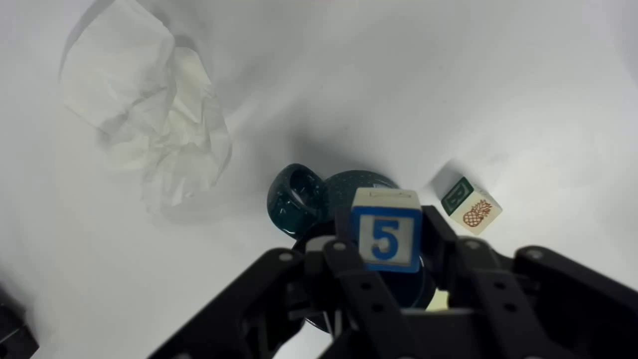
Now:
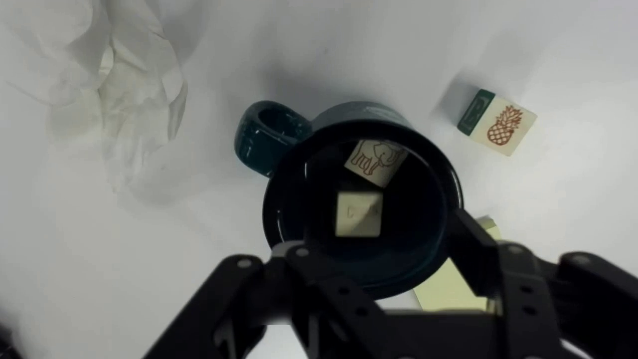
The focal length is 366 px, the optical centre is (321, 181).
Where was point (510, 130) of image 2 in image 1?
[481, 217]
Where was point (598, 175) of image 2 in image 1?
hidden
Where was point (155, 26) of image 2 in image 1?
[208, 86]
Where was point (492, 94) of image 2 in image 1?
[471, 188]
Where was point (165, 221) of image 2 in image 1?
[185, 238]
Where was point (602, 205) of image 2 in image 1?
hidden
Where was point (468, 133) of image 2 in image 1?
[449, 214]
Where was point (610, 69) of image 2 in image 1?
[564, 177]
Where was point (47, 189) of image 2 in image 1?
[85, 197]
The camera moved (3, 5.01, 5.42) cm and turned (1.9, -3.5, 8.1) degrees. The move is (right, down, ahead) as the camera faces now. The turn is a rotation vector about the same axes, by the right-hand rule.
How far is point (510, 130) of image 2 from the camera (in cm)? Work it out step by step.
In image 1: (481, 217)
Lens distortion: small
Corrected for the turn = (481, 217) rotated by (-1.9, 3.5, -8.1) degrees = (513, 205)
Shift in y = 205 − 130 = 75 px
Pixels from centre = 205 − 181 = 24 px
Depth = (focal length × move down − pixels from centre × move ahead) ÷ shift = (366 × 5.01 − 24 × 5.42) ÷ 75 = (1833.66 − 130.08) ÷ 75 = 1703.58 ÷ 75 = 22.7 cm
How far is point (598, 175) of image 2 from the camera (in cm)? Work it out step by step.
In image 1: hidden, so can't triangulate
Depth ≈ 26.6 cm
